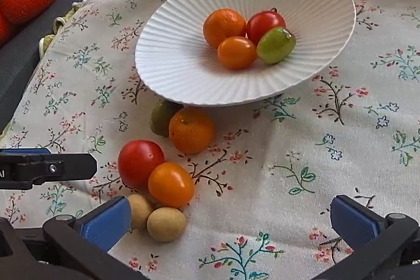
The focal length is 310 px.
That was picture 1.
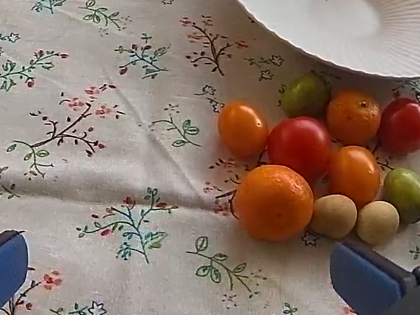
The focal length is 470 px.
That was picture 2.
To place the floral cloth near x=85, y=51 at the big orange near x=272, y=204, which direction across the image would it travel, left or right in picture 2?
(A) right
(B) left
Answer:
(A) right
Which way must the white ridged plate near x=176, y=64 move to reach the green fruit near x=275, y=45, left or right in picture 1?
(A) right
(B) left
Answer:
(A) right
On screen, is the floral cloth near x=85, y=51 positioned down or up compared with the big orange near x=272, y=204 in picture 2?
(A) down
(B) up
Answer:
(B) up
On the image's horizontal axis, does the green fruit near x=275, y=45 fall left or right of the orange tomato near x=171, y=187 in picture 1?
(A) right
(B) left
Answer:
(A) right
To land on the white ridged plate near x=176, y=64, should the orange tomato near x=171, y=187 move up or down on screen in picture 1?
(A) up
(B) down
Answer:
(A) up
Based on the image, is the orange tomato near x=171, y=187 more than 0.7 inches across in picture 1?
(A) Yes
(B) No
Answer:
(A) Yes
